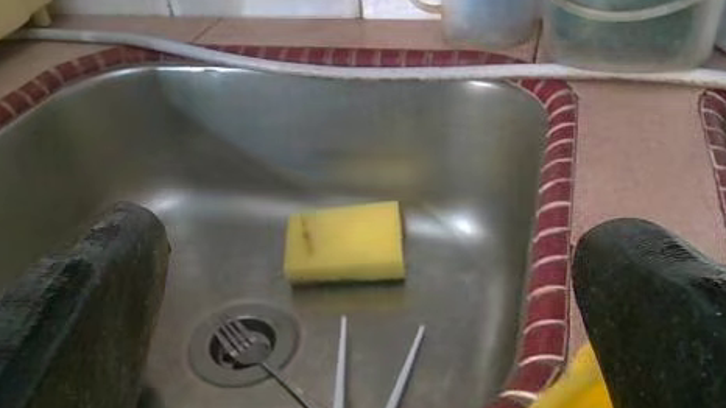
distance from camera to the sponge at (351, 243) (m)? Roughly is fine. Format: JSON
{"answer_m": 0.50}

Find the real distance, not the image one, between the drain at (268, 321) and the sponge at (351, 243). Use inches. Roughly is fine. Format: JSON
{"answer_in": 4}

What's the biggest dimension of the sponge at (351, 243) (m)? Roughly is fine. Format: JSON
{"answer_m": 0.09}

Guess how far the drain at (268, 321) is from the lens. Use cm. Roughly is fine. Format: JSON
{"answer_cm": 49}

